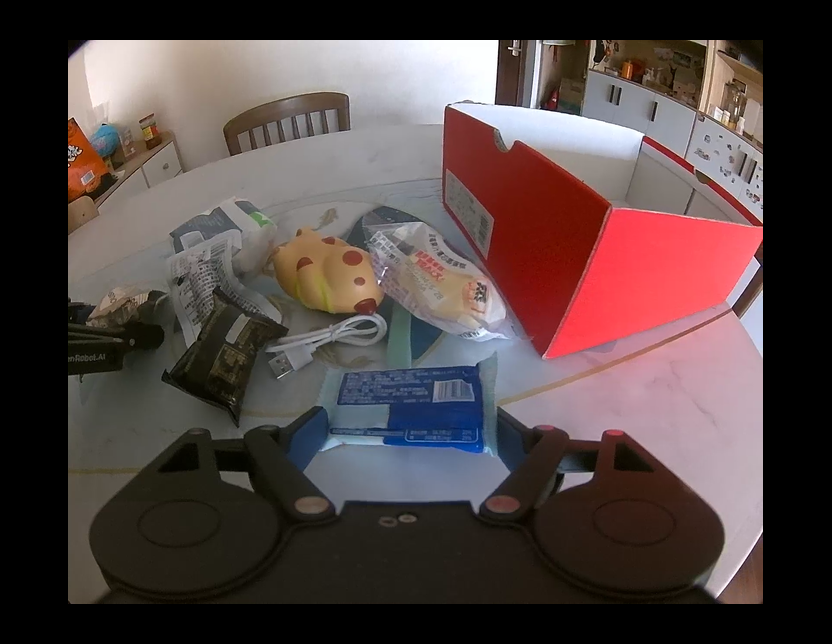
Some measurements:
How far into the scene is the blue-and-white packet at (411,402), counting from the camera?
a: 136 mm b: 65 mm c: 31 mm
a
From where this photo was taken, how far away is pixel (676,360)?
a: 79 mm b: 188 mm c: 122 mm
b
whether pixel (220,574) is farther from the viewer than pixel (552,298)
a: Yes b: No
b
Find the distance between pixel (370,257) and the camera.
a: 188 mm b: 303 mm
a
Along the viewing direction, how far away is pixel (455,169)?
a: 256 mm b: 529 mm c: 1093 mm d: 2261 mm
a
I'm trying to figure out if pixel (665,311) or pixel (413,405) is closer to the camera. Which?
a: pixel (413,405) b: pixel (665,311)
a
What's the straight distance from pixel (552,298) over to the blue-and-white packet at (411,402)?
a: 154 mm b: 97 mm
b
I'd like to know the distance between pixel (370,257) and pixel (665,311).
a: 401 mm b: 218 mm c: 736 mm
b
